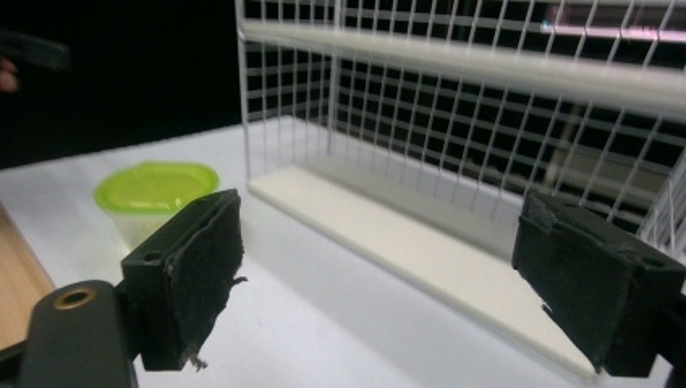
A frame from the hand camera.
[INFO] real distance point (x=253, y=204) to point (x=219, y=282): 35.8 cm
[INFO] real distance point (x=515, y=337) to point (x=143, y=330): 27.9 cm
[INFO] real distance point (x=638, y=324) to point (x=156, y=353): 8.7 cm
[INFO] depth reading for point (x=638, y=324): 6.1 cm
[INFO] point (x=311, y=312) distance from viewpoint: 28.6 cm
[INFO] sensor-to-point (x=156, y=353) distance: 6.7 cm
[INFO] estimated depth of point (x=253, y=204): 43.1 cm
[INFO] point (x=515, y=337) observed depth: 26.9 cm
